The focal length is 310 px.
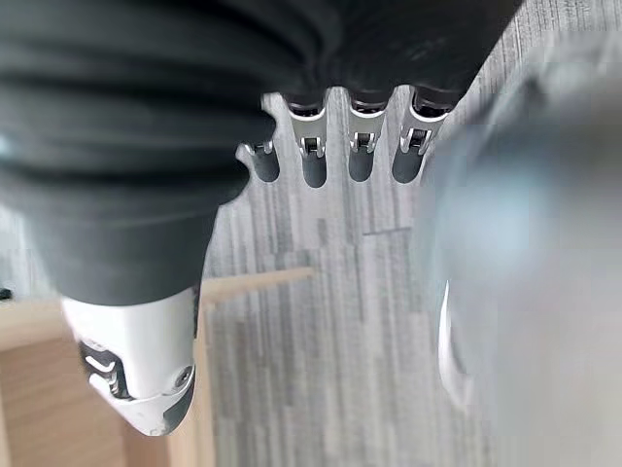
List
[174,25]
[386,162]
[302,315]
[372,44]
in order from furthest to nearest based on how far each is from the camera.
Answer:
[302,315]
[386,162]
[372,44]
[174,25]

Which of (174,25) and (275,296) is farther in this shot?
(275,296)

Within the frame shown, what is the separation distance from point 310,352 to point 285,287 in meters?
0.167

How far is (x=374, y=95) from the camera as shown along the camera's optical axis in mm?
125

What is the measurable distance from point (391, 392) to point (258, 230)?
0.485m

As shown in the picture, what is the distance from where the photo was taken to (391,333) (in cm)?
64.5

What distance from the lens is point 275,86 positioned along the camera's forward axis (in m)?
0.063

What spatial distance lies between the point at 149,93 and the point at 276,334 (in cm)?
77.8

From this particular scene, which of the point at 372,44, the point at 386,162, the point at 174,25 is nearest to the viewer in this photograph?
the point at 174,25

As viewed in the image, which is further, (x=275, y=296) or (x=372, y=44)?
(x=275, y=296)

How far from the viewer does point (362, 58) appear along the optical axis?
70 millimetres

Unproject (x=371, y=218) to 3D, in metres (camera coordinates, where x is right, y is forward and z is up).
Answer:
(0.164, 0.658, 0.062)

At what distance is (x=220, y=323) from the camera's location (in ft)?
2.869

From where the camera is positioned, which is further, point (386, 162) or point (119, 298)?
point (386, 162)

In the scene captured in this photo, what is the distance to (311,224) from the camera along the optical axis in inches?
28.60

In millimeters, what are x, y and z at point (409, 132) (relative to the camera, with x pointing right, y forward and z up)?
(52, 141, 52)

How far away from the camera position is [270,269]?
2.581 feet

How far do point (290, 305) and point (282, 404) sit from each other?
25.3 cm

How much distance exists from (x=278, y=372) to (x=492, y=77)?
0.777 m

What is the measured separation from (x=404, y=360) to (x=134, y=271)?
0.676 m

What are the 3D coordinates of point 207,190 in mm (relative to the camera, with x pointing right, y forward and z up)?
(-16, 58, 11)

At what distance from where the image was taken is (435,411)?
607 millimetres

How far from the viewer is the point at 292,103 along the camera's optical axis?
11.1 cm
